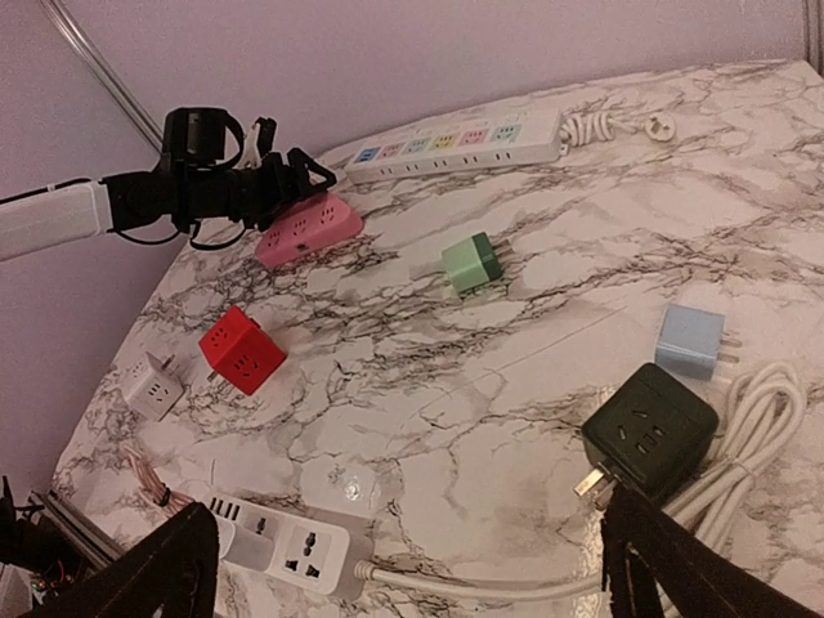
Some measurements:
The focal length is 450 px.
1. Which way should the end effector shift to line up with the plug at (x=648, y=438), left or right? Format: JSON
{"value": "right"}
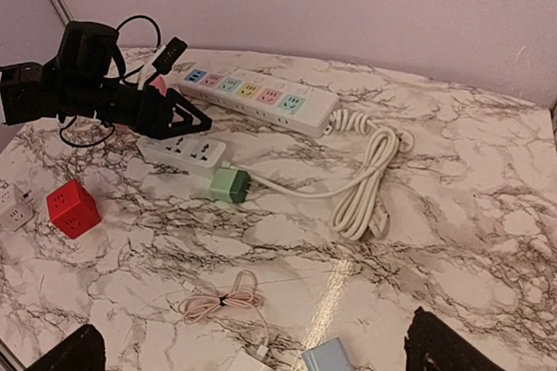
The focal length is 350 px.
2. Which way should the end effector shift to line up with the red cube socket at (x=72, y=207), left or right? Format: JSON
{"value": "left"}
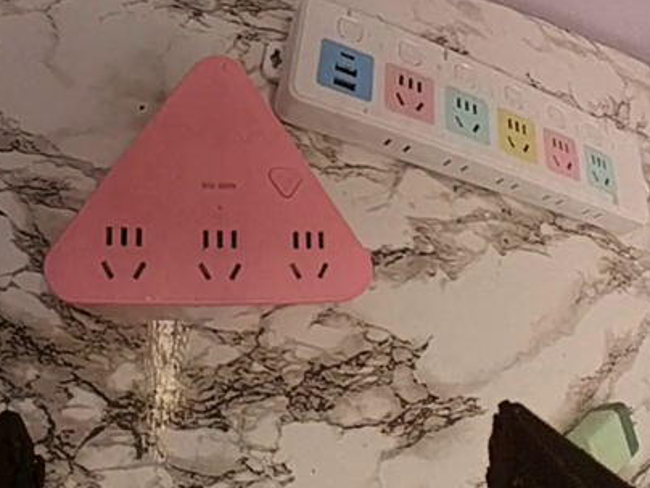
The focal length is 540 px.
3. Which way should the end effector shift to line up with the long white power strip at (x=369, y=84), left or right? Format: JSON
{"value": "right"}
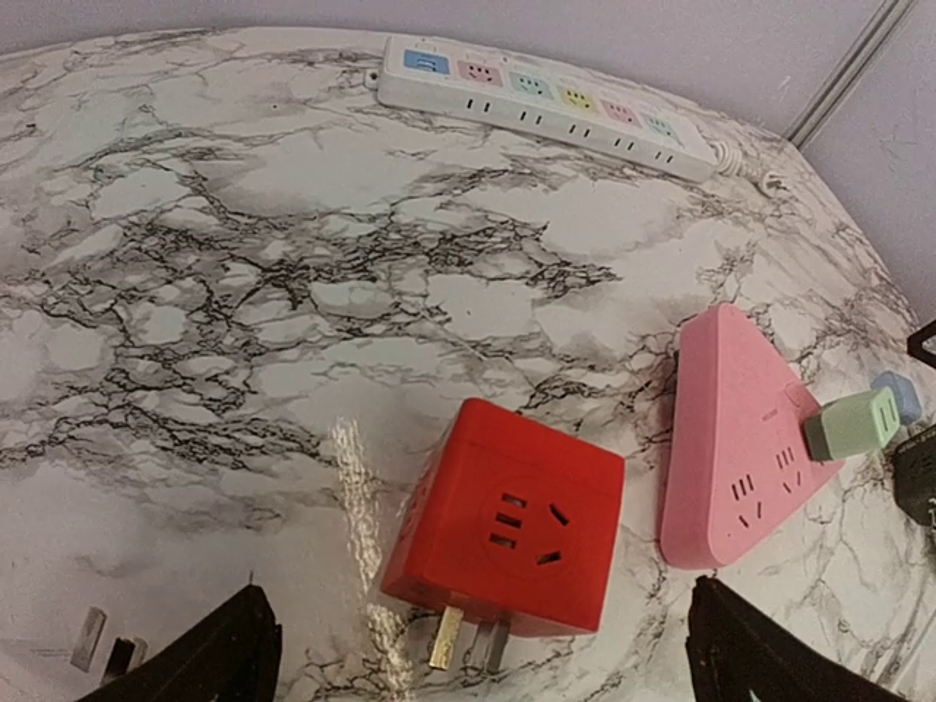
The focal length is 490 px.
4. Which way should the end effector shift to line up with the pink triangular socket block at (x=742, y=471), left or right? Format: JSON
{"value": "right"}
